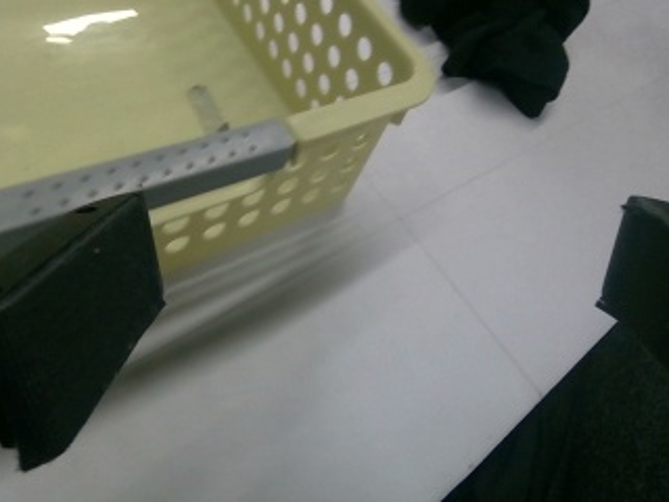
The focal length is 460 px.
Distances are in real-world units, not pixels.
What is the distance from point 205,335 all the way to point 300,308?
0.130 ft

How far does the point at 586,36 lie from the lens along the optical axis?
0.381m

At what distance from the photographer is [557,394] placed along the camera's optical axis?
20.4 cm

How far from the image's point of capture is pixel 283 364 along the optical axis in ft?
0.590

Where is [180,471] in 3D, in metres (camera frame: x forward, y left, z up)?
(0.154, 0.052, -0.074)

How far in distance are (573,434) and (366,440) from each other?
0.317 ft

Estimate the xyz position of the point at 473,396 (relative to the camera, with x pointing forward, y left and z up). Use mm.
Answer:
(193, -60, -63)

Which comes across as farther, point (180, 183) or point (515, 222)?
point (515, 222)

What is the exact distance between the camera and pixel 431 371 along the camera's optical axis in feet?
0.637

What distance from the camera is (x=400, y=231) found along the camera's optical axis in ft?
0.745

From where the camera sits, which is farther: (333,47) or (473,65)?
(473,65)

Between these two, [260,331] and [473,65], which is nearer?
[260,331]

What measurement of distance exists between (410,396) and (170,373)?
9.5cm

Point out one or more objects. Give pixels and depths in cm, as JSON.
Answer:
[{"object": "basket", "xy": [348, 63], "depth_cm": 19.3}]

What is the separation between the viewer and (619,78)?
361mm

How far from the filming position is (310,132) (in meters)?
0.134

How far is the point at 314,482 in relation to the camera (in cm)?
16.2

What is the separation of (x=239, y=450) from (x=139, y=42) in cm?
21.3
